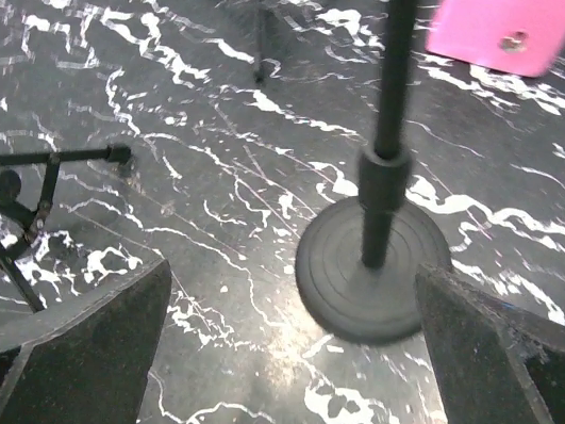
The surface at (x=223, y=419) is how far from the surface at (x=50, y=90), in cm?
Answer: The surface at (x=223, y=419) lies at a distance from the surface at (x=50, y=90) of about 33.3 centimeters.
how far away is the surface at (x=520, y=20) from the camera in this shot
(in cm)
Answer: Along the camera's viewing axis, the surface at (x=520, y=20) is 32.9 centimeters out.
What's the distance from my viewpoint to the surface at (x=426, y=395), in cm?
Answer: The surface at (x=426, y=395) has a depth from the camera of 26.3 centimeters.
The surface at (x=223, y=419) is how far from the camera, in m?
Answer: From where the picture was taken, the surface at (x=223, y=419) is about 0.267 meters away.
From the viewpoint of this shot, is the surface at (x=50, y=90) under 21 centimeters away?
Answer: no
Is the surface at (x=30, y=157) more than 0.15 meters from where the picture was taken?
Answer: yes
